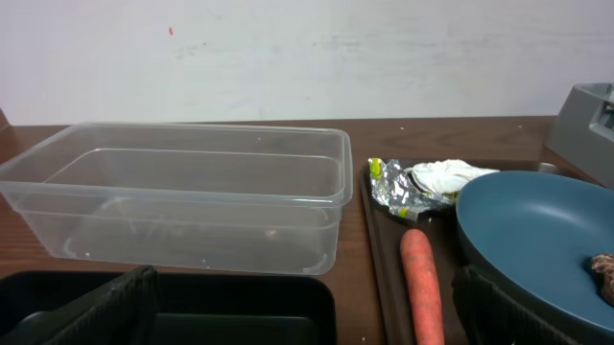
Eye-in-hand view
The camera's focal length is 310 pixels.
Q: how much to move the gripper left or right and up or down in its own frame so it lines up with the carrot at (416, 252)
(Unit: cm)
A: The sideways and vertical offset from the gripper's axis to the carrot at (416, 252) is 9.9 cm to the right and 11.9 cm down.
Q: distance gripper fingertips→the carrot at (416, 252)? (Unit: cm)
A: The fingertips are 21.8 cm from the carrot at (416, 252).
